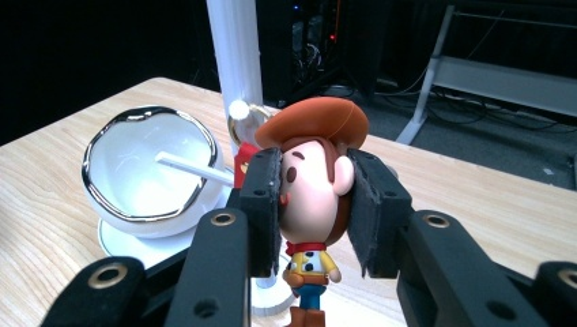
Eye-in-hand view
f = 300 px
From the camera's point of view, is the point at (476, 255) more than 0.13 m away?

no

